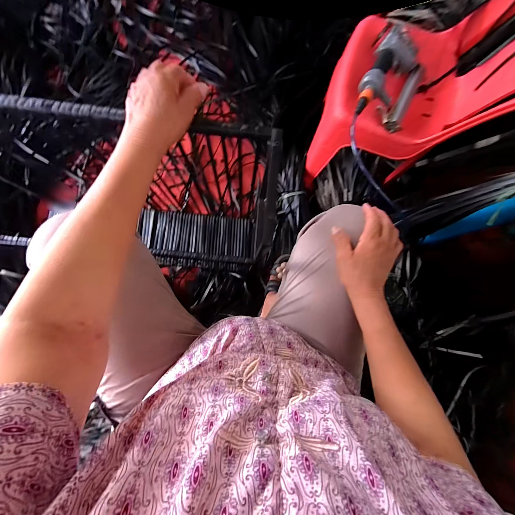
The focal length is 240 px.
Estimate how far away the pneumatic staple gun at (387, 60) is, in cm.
58.8
